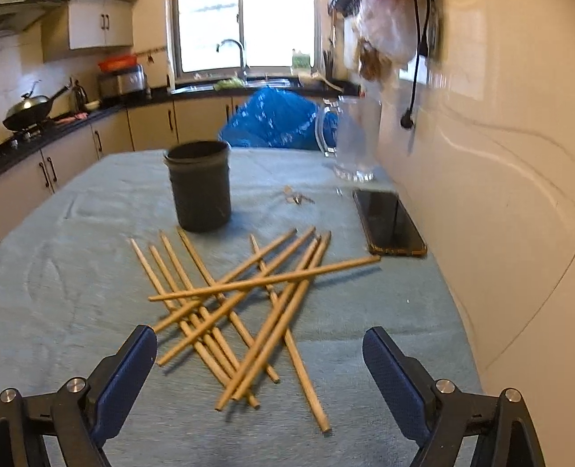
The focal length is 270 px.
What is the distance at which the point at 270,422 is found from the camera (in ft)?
0.498

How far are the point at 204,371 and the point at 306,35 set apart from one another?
215.1cm

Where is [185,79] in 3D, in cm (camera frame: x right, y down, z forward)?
(-77.0, -124.7, 180.7)

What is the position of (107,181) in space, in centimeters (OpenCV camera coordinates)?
(-36.7, -11.5, 46.8)

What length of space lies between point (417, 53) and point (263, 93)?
487mm

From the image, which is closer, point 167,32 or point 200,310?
point 200,310

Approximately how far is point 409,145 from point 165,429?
77.1cm

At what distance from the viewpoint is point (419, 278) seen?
0.284 metres

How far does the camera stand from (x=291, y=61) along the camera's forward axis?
1.689m

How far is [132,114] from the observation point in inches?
55.45

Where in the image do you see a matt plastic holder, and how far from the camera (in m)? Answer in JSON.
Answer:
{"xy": [200, 187], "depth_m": 0.300}

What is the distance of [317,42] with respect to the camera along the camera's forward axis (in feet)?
5.312

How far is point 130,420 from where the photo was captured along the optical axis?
0.135m

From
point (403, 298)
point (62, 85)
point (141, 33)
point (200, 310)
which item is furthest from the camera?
point (141, 33)

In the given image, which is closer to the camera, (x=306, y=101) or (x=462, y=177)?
(x=462, y=177)

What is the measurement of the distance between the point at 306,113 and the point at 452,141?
0.507 meters

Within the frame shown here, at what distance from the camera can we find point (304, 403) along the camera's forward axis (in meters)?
0.166

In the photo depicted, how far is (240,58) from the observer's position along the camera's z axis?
175.1 cm
